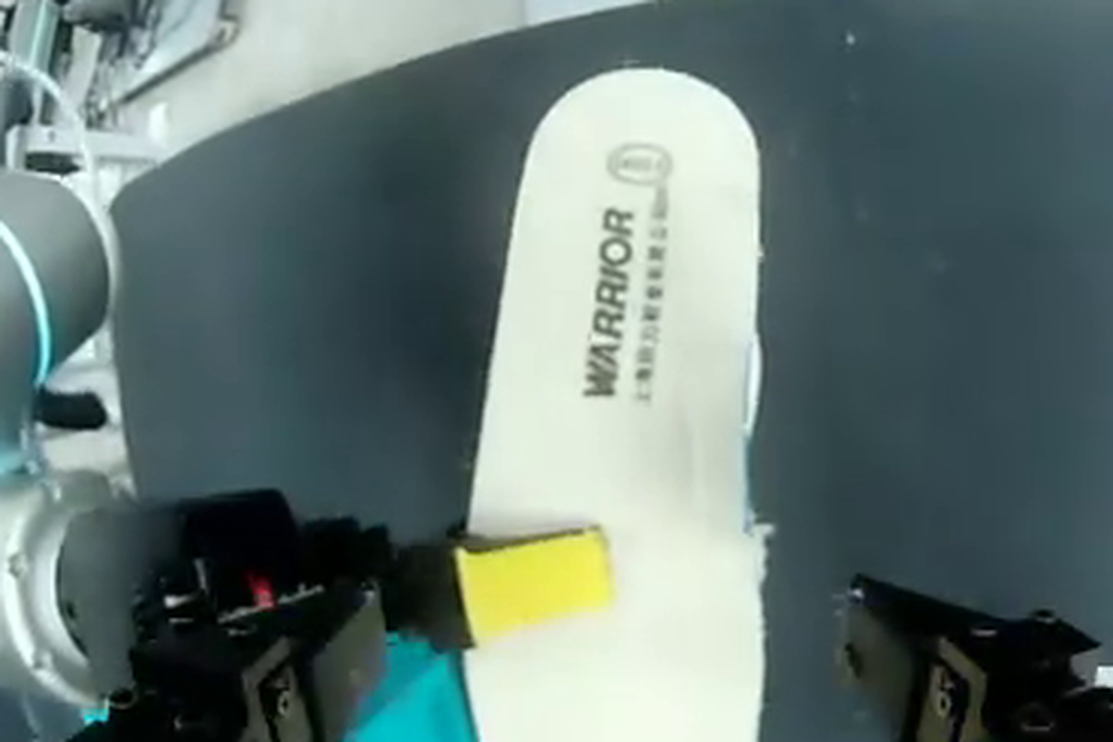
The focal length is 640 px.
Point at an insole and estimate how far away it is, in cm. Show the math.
Position in the image: (613, 713)
Opposite edges: (475, 478), (743, 478)
Size in the image = 743 - 475 = 268 px
Real size ~ 7.1 cm
Distance from the camera = focal length * real size / size in the image = 640 * 7.1 / 268 = 17.0 cm
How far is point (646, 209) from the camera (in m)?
0.166
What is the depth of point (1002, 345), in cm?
26.3
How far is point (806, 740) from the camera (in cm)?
32.2
